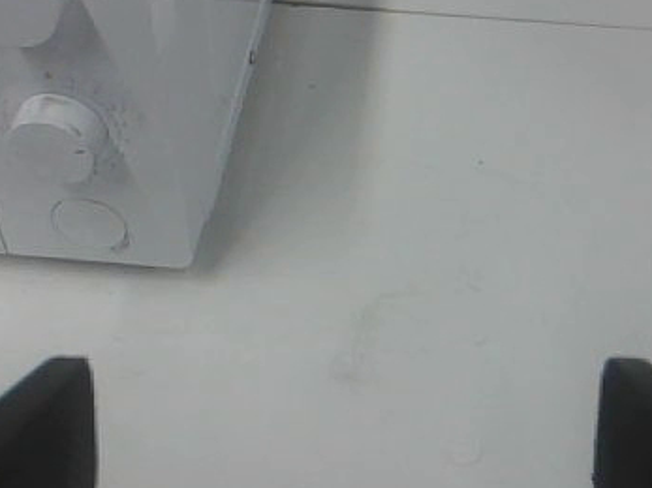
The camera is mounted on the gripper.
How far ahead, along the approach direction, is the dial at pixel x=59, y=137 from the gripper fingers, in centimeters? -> Something like 26.3 centimeters.
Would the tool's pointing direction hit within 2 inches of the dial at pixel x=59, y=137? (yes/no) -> No.
